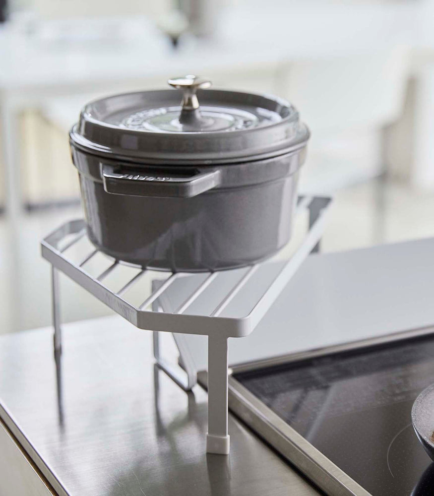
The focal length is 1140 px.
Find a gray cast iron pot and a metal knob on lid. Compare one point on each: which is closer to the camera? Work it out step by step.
Gray cast iron pot: at (189, 179), depth ≈ 101.9 cm
Metal knob on lid: at (190, 100), depth ≈ 112.5 cm
Compare the depths: 101.9 < 112.5
Closer: gray cast iron pot
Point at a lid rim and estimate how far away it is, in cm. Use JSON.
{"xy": [186, 158], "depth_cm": 104.3}
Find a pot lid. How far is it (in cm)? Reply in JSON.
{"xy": [189, 124], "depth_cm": 111.6}
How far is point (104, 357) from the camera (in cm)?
127.1
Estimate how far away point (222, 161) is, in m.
1.053
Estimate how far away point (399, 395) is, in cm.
116.2
